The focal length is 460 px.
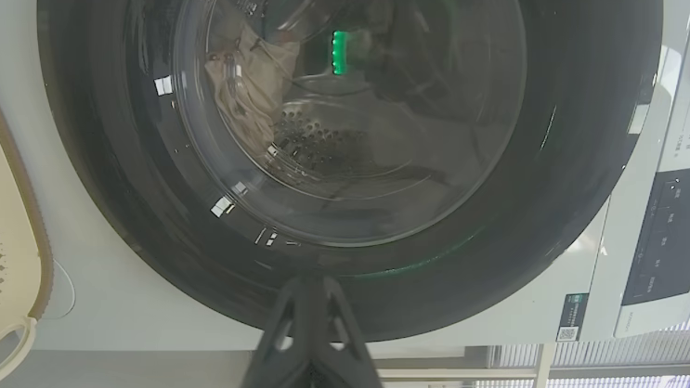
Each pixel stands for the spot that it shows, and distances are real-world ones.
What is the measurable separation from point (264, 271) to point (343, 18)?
0.24 m

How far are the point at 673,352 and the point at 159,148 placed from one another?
0.83 meters

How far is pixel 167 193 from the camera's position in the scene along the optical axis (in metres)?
0.40

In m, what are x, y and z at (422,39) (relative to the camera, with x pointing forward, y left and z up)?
(0.409, -0.067, 0.132)

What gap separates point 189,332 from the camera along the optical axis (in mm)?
519

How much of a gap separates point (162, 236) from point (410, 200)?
235 millimetres

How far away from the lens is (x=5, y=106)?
1.383 ft

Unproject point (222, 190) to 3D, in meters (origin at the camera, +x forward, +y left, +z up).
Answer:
(0.434, 0.117, 0.002)

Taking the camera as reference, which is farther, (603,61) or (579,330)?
(579,330)

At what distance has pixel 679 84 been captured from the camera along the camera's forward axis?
16.16 inches

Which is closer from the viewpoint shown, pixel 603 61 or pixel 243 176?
pixel 603 61

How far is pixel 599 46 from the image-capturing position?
355mm

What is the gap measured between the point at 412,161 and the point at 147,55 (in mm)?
251

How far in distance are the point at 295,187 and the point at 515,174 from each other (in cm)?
20.7

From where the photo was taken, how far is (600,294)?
0.49 metres

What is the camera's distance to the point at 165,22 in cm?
37.6

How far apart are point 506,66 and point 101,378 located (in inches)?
30.83

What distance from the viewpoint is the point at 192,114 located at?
417mm

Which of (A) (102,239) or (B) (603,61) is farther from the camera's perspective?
(A) (102,239)

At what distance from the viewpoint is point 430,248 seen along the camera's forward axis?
0.43m

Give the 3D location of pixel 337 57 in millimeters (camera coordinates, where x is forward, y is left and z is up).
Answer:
(418, 6, 120)
